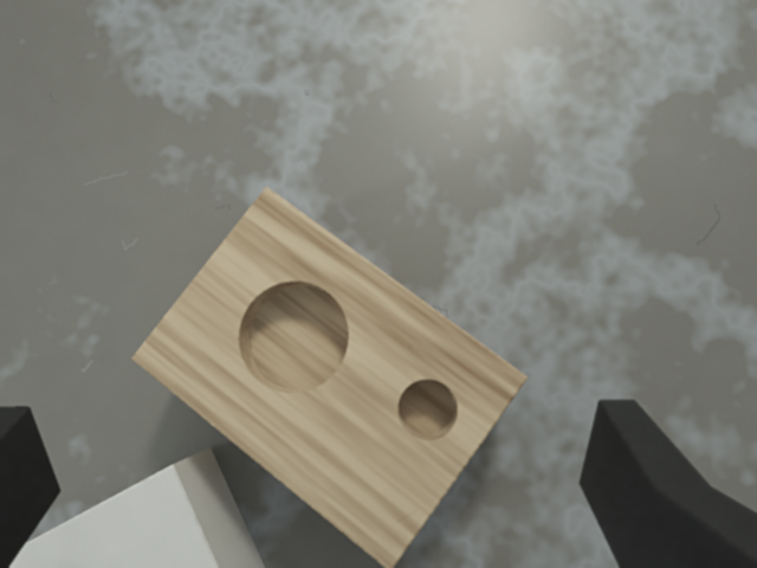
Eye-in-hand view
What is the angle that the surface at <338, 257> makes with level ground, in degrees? 0
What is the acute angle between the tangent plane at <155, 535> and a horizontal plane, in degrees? 0
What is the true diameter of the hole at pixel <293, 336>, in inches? 1
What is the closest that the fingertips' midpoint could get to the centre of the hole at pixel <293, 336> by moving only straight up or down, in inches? 1
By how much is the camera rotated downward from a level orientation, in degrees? 81
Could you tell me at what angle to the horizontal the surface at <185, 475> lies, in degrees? 89
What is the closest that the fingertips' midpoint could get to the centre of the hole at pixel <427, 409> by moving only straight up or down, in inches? 1
